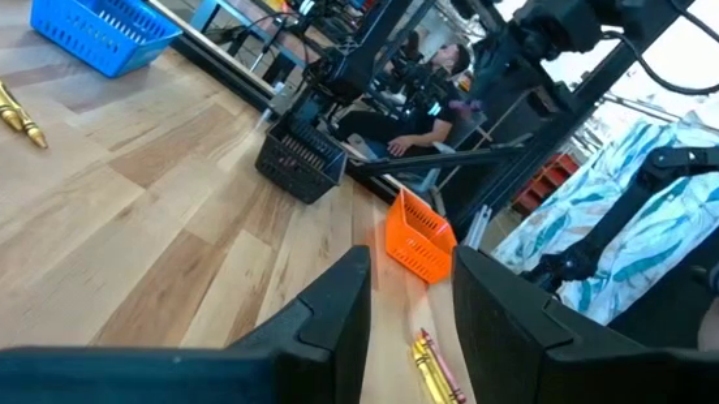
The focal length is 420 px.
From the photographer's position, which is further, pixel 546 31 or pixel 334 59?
pixel 334 59

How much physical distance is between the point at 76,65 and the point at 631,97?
364.4cm

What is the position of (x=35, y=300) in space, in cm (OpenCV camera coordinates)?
(-18.2, 5.5, 24.5)

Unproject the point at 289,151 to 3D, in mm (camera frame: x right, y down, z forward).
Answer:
(-86, -62, 527)

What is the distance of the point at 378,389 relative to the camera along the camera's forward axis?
14.75 inches

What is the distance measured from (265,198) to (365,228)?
0.180 meters

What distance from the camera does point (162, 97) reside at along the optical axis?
0.534 m

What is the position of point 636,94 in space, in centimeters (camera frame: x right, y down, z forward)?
(212.3, -82.4, 309.9)

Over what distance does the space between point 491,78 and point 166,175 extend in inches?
13.75

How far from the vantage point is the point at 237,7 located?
1.629 metres

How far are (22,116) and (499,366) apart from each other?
40.3 centimetres

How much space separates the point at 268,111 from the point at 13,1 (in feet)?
1.121

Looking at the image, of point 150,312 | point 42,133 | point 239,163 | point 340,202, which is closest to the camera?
point 150,312

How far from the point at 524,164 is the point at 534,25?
345 millimetres

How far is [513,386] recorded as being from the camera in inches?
2.72

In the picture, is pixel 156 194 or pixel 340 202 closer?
pixel 156 194

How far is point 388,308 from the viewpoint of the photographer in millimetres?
496

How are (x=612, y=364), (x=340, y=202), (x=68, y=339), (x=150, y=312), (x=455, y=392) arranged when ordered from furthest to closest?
(x=340, y=202) → (x=455, y=392) → (x=150, y=312) → (x=68, y=339) → (x=612, y=364)

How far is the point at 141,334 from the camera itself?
271 mm

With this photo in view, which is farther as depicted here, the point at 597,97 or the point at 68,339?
the point at 597,97

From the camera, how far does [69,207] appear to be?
31.0cm

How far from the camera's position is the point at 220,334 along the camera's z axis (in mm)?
311

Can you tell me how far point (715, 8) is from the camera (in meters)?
2.824
